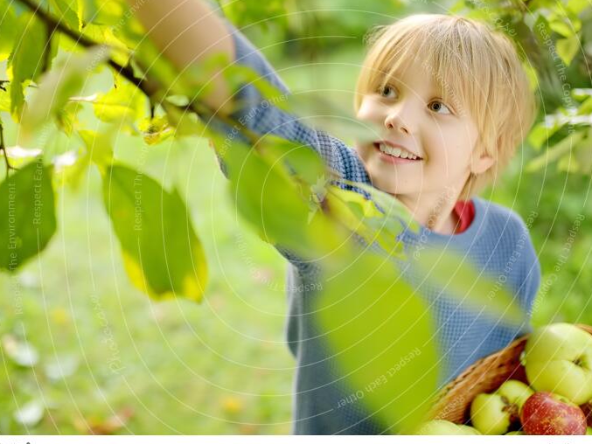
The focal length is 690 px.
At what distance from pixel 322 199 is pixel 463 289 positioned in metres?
0.23

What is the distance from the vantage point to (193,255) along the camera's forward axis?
0.79 feet

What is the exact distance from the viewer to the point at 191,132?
0.77ft

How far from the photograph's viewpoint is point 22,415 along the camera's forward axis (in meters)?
0.72

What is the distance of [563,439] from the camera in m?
0.51

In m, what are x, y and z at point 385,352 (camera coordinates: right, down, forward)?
(0.03, 0.05, 0.26)

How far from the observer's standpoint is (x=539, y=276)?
1.96 ft

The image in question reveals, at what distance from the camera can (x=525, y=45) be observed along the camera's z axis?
0.52 m

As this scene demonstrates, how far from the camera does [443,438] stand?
51 centimetres

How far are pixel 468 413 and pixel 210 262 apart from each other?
1.63 ft

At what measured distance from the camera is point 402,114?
0.47m

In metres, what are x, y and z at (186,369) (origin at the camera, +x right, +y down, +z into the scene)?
(-0.15, 0.20, 0.93)

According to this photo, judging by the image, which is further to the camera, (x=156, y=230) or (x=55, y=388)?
(x=55, y=388)

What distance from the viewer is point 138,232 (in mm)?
233

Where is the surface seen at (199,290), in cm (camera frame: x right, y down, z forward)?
(-4, 3, 28)

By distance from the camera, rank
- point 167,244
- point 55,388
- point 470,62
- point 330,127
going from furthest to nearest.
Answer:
point 55,388 → point 470,62 → point 330,127 → point 167,244

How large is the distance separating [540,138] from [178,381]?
0.61 metres

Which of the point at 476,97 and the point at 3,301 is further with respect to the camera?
the point at 3,301

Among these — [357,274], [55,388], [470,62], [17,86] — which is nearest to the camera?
[357,274]

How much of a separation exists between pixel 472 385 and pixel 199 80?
1.16 feet

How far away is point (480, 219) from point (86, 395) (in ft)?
1.95

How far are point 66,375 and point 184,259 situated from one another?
717 mm

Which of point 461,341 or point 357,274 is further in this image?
point 461,341
